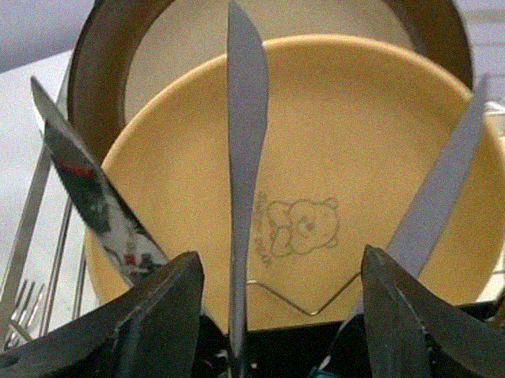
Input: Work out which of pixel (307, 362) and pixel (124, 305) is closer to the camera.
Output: Pixel (124, 305)
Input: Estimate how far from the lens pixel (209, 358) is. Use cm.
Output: About 19.8 cm
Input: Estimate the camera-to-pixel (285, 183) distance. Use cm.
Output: About 25.6 cm
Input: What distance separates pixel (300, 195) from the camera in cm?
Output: About 26.1 cm
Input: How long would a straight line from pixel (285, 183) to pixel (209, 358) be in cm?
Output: About 9.3 cm
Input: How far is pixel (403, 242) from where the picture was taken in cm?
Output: About 17.8 cm
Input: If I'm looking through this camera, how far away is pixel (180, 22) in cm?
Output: About 27.2 cm
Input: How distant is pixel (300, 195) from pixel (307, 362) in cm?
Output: About 8.1 cm
